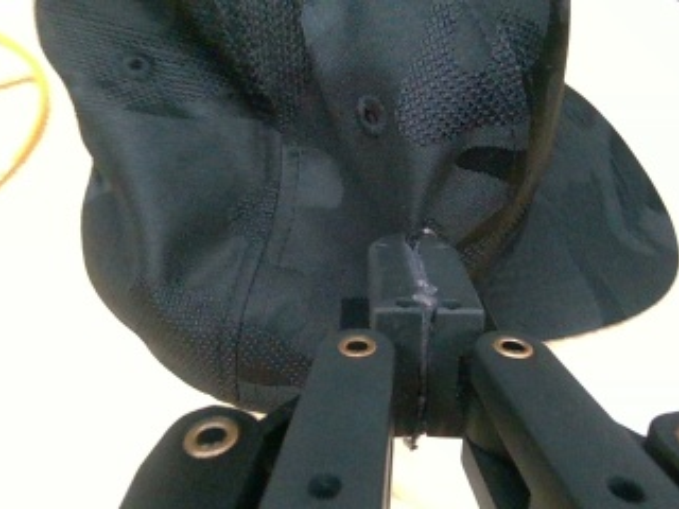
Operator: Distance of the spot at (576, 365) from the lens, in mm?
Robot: That's 167 millimeters.
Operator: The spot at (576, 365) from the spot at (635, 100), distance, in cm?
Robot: 17.8 centimeters or so.
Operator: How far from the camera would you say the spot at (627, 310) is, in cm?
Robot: Its depth is about 18.0 centimeters.
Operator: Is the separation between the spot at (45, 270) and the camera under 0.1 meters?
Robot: no
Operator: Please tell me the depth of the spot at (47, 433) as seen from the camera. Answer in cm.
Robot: Estimated at 14.8 centimeters.
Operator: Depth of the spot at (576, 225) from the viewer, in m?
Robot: Roughly 0.203 meters.
